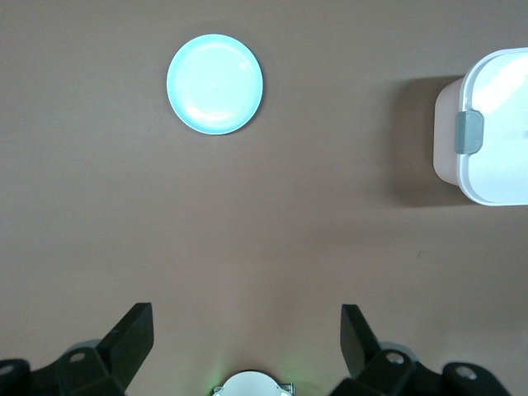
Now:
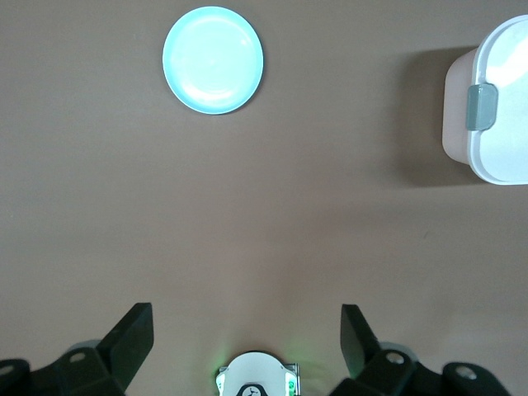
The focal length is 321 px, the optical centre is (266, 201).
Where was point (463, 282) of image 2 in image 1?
[456, 301]
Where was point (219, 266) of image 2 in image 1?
[215, 283]
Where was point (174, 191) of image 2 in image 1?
[173, 209]
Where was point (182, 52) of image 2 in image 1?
[185, 75]
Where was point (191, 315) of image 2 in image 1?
[187, 333]
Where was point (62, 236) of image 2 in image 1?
[60, 251]
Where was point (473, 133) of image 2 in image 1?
[461, 156]
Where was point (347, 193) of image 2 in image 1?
[343, 212]
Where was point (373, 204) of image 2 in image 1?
[367, 223]
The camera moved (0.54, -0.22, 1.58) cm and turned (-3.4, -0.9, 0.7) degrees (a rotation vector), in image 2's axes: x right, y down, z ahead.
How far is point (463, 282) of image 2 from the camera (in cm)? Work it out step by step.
Match in image 1: (456, 301)
Lens distortion: small
Without the rotation = (456, 301) rotated by (3.4, 0.9, -0.7) degrees = (461, 279)
Disparity in y = 279 - 282 = -3 px, too small to triangulate
Depth ≈ 69.4 cm
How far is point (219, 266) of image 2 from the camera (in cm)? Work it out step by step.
Match in image 1: (215, 283)
Lens distortion: small
Without the rotation = (215, 283) rotated by (3.4, 0.9, -0.7) degrees = (222, 263)
Disparity in x = 222 - 219 = 3 px, too small to triangulate
Depth ≈ 69.5 cm
